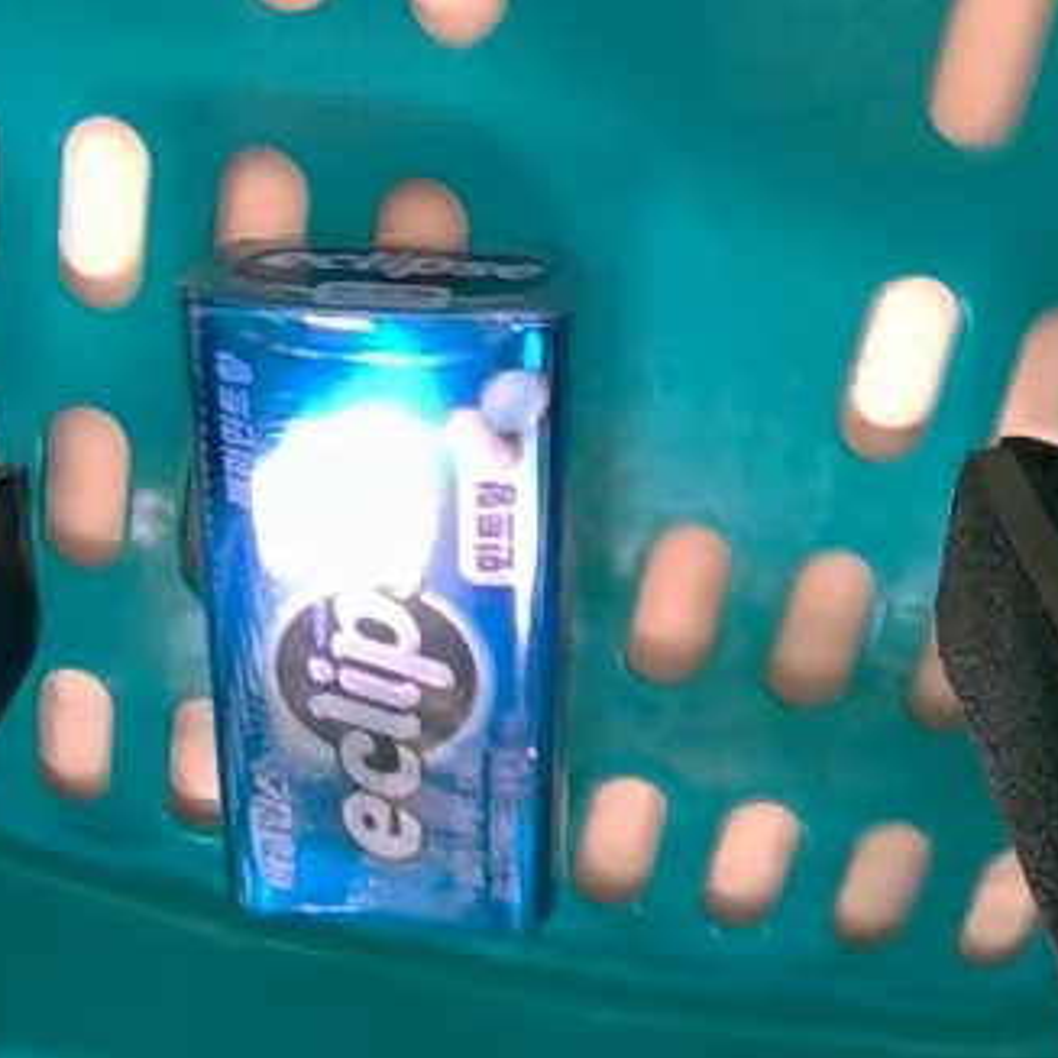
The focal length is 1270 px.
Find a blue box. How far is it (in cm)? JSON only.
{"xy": [376, 386], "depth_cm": 12.1}
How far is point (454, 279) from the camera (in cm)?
12.9
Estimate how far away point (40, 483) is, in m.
0.155
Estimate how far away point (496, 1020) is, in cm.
17.1
